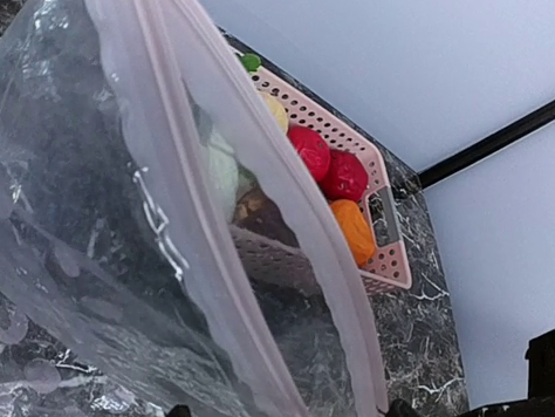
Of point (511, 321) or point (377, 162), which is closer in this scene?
point (377, 162)

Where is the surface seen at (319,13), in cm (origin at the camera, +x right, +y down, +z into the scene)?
(6.5, -30.6, 58.0)

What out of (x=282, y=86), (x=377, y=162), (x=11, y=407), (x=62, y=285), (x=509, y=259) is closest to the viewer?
(x=11, y=407)

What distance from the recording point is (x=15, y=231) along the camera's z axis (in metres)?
0.24

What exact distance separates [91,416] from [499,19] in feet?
2.58

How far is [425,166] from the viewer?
933 millimetres

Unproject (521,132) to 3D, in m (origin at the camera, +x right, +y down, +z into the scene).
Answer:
(0.561, -0.174, 0.797)

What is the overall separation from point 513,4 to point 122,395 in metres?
0.77

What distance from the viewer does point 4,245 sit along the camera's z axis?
0.23 m

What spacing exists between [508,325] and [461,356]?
123mm

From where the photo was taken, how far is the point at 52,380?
22.0 centimetres

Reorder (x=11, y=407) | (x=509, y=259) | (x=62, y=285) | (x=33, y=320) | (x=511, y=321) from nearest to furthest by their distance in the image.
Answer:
(x=11, y=407) < (x=33, y=320) < (x=62, y=285) < (x=511, y=321) < (x=509, y=259)

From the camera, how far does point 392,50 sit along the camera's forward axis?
645 millimetres

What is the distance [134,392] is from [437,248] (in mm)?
703

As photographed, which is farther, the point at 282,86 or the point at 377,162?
the point at 377,162

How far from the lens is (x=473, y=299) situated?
77.4 cm

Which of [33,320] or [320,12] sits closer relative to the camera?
[33,320]

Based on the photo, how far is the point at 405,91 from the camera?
28.71 inches

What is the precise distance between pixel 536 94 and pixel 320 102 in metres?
0.50

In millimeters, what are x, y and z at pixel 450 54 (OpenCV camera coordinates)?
(315, -281, 651)

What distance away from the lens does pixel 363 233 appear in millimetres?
469

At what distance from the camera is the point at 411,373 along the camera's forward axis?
1.734 feet

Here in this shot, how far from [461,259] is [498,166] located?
235mm
